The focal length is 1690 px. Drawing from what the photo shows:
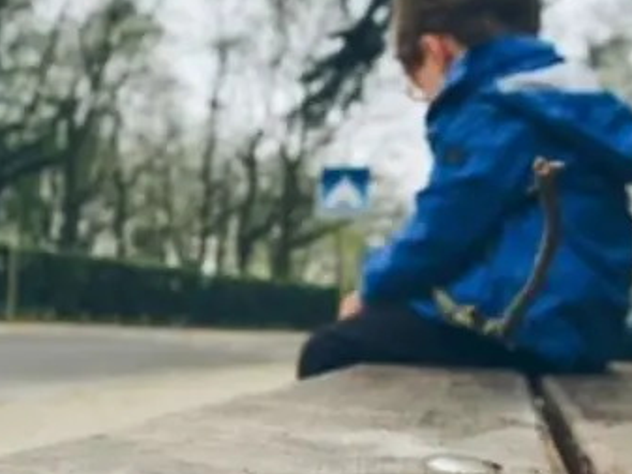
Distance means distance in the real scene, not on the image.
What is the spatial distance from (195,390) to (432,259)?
9523 mm

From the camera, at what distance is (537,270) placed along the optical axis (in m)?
3.07

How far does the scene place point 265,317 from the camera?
4905 centimetres

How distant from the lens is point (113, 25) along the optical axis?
42.3 m

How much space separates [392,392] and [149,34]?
4159cm

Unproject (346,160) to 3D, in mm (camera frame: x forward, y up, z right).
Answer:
(48244, 2182, 847)

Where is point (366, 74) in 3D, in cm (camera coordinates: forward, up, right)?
(1186, 114, 35)

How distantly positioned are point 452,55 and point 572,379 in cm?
66

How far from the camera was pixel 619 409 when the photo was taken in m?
2.39

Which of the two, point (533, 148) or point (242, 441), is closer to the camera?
point (242, 441)

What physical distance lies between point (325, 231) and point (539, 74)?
54162 millimetres

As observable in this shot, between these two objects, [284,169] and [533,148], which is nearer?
[533,148]

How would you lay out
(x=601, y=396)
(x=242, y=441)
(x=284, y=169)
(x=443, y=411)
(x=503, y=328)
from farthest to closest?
1. (x=284, y=169)
2. (x=503, y=328)
3. (x=601, y=396)
4. (x=443, y=411)
5. (x=242, y=441)

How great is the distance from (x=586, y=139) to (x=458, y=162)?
0.23 m

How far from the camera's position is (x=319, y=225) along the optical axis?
58.3 m

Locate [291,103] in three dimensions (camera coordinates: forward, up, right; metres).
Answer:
(12.75, 1.00, -0.18)

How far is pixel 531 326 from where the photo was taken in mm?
3119

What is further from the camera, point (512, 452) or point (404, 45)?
point (404, 45)

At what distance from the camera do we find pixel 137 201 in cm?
5494

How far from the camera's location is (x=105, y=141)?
48795 mm

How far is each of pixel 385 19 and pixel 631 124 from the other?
8.66m

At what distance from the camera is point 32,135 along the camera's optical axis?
4416cm

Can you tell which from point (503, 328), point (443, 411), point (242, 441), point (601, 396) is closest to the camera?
point (242, 441)
